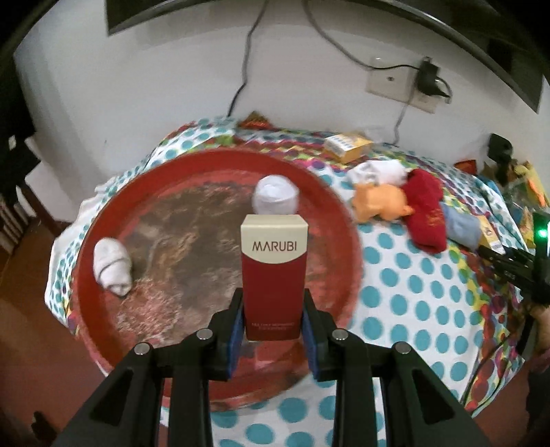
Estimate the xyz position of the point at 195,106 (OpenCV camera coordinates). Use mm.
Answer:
(-175, -301, 397)

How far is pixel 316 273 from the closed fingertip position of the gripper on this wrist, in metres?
0.095

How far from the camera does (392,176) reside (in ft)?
0.843

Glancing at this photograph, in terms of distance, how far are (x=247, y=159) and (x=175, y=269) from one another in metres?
0.186

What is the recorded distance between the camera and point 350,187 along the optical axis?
0.966ft

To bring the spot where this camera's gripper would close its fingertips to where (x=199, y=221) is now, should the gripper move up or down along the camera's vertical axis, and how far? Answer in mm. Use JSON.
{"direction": "up", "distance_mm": 54}

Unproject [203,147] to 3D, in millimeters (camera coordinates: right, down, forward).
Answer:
(-119, -158, 334)

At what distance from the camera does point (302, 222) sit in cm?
9.3

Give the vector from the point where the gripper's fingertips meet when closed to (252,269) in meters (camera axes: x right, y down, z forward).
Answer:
(-0.008, -0.021, -0.038)

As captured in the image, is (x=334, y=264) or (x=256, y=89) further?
(x=256, y=89)

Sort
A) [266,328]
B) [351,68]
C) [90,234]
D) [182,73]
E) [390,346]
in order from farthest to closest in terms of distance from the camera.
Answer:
[182,73], [351,68], [90,234], [390,346], [266,328]

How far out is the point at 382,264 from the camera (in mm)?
218

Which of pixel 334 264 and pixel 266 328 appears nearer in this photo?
pixel 266 328

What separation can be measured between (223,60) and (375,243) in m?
0.433

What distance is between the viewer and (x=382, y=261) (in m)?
0.221

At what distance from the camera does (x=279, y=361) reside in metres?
0.158

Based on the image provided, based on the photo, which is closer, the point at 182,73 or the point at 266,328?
the point at 266,328

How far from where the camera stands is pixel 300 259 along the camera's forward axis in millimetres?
92

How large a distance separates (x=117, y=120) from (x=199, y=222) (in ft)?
1.649

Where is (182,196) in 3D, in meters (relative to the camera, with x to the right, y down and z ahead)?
(-0.129, -0.058, 0.282)

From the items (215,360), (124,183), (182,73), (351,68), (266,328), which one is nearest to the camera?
(215,360)

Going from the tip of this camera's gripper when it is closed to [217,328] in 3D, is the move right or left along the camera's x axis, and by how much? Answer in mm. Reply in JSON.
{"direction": "left", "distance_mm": 22}

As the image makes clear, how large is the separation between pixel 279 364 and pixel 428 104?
20.75 inches

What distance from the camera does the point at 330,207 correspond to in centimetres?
23.7

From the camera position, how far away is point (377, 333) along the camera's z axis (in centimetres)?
17.2

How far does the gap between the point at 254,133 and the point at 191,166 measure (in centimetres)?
16.5

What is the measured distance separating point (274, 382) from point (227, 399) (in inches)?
1.37
